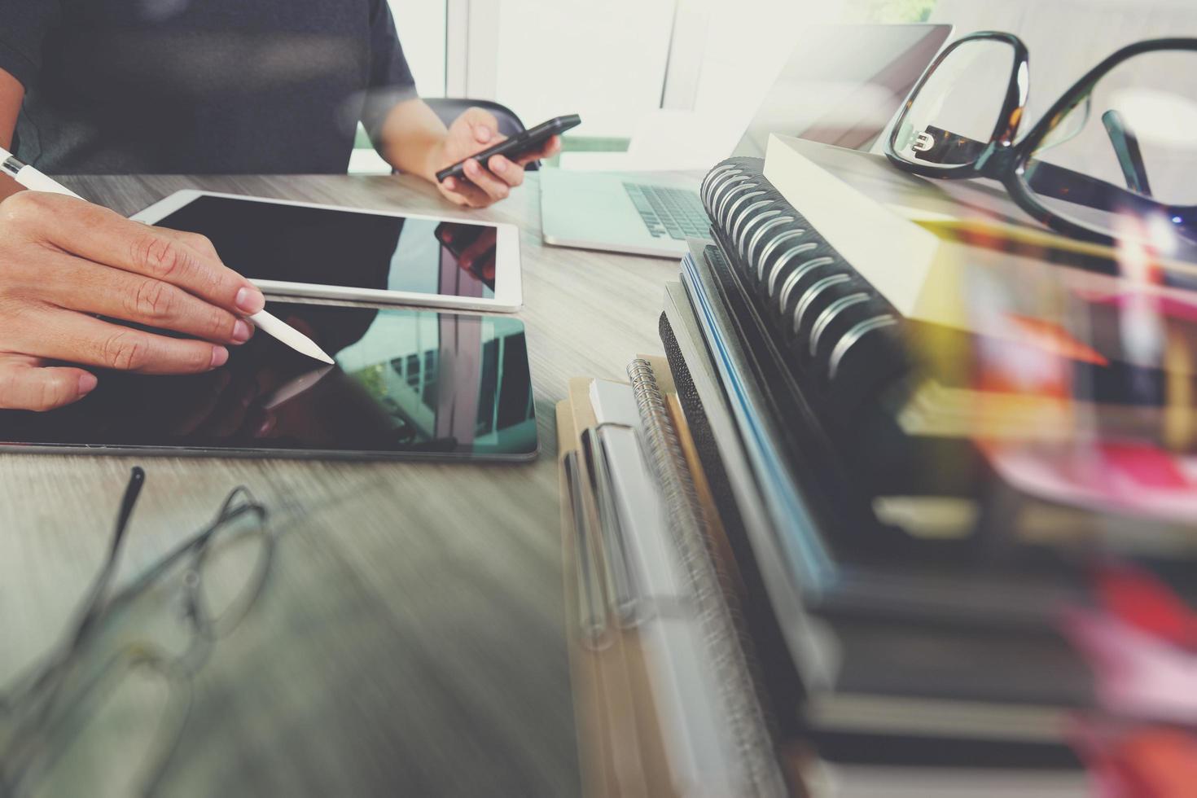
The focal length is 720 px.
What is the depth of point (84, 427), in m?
0.287
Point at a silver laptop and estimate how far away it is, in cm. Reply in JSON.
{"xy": [795, 104], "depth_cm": 61.2}
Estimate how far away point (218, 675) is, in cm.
22.5
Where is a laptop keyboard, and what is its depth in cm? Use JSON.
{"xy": [669, 211], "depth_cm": 59.7}
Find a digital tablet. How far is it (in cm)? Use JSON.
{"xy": [352, 252], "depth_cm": 43.8}
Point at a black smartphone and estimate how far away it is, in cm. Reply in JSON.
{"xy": [515, 145], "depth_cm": 56.2}
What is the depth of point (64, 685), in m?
0.217
